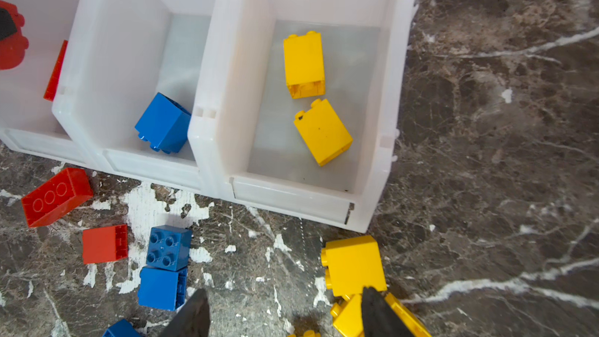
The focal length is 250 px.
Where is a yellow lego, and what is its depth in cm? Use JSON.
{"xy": [323, 132], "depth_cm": 19.6}
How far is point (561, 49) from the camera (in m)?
0.20
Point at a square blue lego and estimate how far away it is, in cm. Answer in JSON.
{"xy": [163, 124], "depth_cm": 22.4}
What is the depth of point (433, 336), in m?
0.20
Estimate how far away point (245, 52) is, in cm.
19.0
